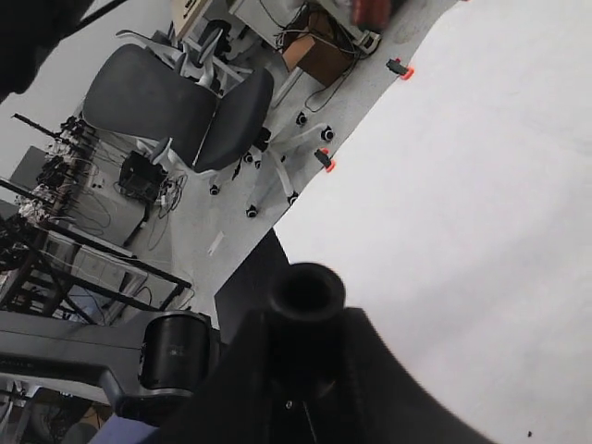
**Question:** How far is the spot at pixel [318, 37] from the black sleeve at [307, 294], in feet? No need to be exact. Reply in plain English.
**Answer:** My estimate is 8 ft.

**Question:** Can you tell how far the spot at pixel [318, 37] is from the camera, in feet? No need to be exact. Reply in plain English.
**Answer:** 8 ft or so.

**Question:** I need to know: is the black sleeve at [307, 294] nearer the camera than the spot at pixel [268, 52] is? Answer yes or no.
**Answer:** yes

